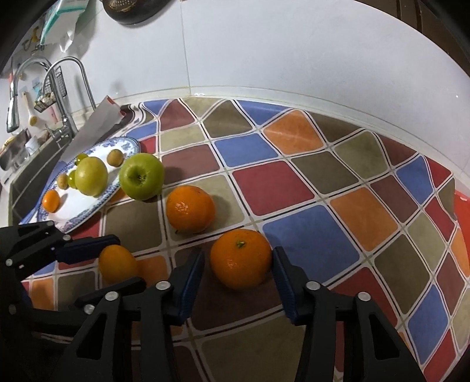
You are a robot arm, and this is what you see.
The depth of the orange near 240,255 relative to the green apple near 142,173, from the camera's perspective: closer.
Since the green apple near 142,173 won't move, the orange near 240,255 must go to the left in the image to meet it.
the on-screen vertical direction for getting the orange near 240,255 to the green apple near 142,173 is up
